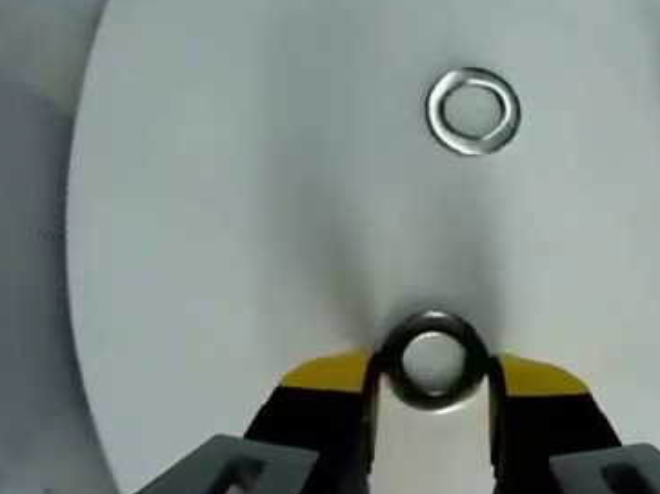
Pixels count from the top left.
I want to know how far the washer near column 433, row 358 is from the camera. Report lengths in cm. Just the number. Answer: 12.0
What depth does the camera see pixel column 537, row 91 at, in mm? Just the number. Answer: 117
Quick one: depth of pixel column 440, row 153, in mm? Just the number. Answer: 125
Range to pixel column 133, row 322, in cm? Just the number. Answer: 15.1
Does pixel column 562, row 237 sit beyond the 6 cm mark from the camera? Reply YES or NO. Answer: YES
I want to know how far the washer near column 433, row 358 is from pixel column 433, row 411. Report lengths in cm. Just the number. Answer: 1.9
